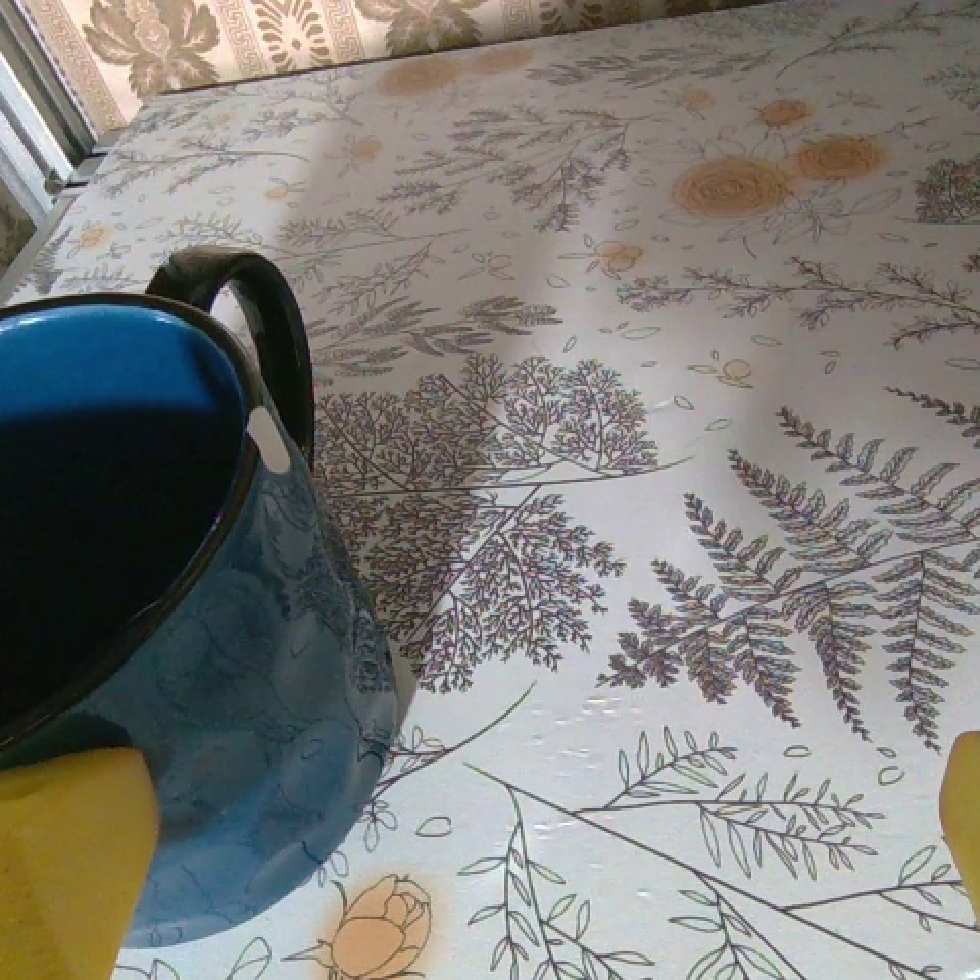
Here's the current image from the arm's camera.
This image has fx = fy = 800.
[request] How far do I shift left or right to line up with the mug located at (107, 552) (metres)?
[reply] 0.088 left
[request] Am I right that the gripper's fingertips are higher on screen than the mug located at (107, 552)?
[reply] no
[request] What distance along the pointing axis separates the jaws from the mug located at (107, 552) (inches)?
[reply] 2.7
